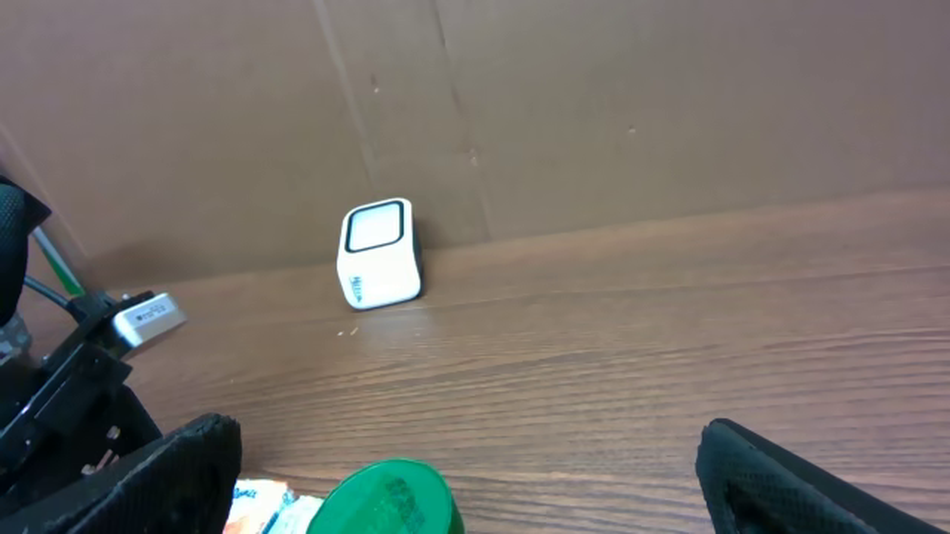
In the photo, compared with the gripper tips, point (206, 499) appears lower.
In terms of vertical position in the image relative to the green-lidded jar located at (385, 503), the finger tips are further up.
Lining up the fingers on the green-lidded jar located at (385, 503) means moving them 36 mm to the left and 102 mm down.
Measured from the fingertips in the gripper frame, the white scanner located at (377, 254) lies 105 mm to the left, 138 mm down and 414 mm forward.
